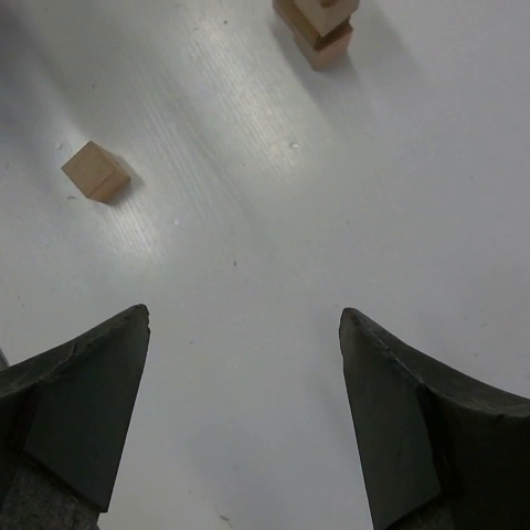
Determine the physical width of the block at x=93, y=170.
3.8 centimetres
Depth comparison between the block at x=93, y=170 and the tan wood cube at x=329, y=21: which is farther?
The block
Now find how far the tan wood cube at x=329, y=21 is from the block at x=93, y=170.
18.6 centimetres
